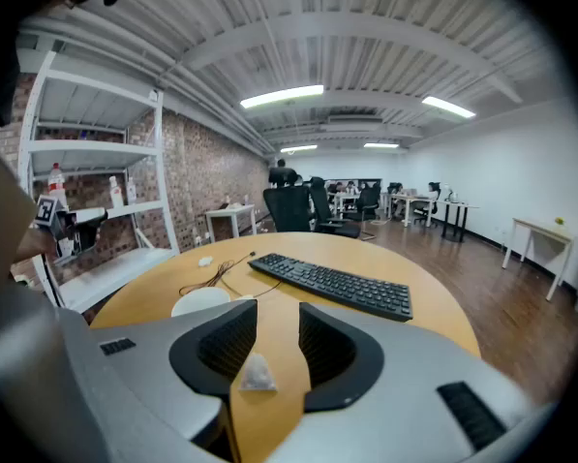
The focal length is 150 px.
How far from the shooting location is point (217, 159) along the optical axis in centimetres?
237.2

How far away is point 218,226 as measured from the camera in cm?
248.3

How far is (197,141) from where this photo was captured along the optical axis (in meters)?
1.853

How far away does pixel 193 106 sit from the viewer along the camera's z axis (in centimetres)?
156.5

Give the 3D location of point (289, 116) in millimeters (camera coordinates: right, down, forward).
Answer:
(42, -2740, 2971)

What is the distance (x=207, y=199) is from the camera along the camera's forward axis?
2208mm

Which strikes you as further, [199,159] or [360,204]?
[360,204]

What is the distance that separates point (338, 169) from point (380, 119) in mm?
2253

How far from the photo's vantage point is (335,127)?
2.918 metres

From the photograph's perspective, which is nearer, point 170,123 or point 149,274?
point 149,274

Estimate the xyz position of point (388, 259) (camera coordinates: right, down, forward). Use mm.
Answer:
(333, 92, 433)

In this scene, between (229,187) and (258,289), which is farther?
(229,187)

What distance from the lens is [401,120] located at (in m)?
2.659

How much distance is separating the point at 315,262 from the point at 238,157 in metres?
3.462

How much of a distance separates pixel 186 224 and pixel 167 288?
182.1cm

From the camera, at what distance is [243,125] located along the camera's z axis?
2530mm

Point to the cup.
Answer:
(201, 301)

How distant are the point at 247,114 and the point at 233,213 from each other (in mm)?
2061
